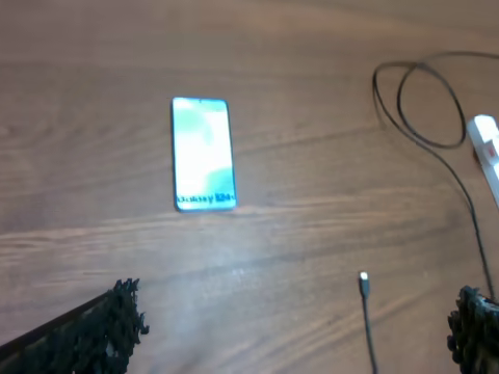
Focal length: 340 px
How far is the phone at (206,191) in front of your fingers, counting only the gripper's forward direction? Answer: 30.6 cm
left or right of the jaws: the phone at (206,191) Answer: left
